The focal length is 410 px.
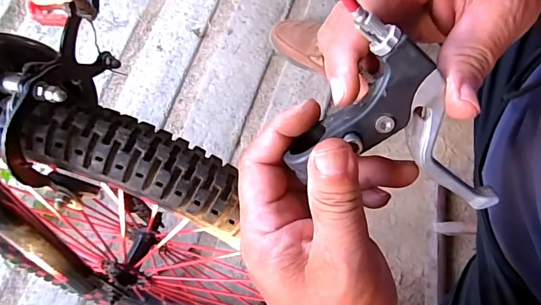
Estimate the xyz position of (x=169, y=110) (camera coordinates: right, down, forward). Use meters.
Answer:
(-0.201, -0.083, 0.830)

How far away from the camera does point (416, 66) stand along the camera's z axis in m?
0.177

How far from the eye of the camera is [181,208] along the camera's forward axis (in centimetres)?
30.5

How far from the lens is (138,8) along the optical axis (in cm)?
91.0

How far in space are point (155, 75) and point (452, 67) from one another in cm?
75.1

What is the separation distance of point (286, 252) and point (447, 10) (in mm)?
140

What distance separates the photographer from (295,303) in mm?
189

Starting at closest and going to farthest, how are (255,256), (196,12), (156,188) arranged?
1. (255,256)
2. (156,188)
3. (196,12)

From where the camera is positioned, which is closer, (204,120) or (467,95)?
(467,95)

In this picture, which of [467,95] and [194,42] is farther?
[194,42]

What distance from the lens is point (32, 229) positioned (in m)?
0.339

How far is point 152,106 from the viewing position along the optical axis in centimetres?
82.9

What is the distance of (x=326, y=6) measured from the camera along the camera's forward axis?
865mm

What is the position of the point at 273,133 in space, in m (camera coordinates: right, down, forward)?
(0.002, -0.010, 0.206)

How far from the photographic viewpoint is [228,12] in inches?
34.83

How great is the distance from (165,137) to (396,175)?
0.574 feet

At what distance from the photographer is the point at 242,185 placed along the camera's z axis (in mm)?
207

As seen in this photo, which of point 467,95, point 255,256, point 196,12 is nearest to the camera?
point 467,95

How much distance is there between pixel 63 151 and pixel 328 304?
0.214 metres

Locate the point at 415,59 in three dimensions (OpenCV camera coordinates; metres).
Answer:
(0.064, -0.041, 0.175)

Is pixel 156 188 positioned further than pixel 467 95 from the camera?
Yes

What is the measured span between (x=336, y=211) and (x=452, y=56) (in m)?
0.089

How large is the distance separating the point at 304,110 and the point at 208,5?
766 mm
